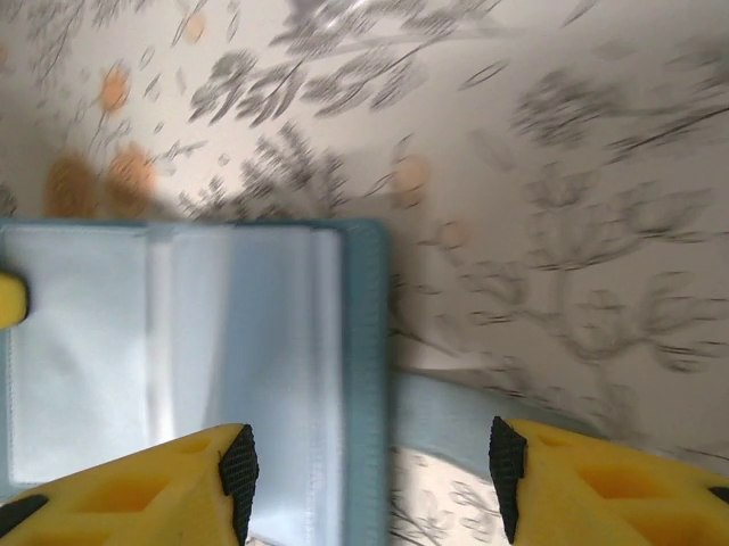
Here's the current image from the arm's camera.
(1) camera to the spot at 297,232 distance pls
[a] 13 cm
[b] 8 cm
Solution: [a] 13 cm
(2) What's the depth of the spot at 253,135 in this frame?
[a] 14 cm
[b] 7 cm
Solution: [a] 14 cm
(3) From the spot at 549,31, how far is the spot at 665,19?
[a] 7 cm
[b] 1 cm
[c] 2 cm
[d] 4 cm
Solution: [c] 2 cm
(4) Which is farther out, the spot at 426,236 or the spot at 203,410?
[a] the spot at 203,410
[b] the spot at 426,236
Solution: [a] the spot at 203,410
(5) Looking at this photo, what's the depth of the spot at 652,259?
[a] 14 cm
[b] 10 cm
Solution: [b] 10 cm
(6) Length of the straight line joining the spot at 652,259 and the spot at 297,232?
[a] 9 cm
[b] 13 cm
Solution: [a] 9 cm
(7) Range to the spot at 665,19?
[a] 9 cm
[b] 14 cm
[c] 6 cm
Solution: [a] 9 cm
